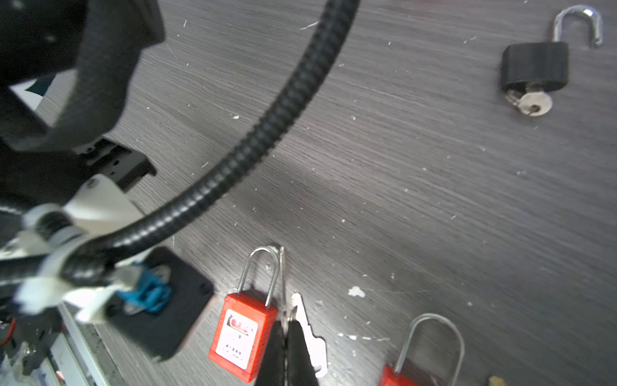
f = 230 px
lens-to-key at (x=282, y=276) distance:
7.4 inches.
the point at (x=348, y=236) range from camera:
7.2 inches.
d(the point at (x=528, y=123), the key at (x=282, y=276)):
7.9 inches.
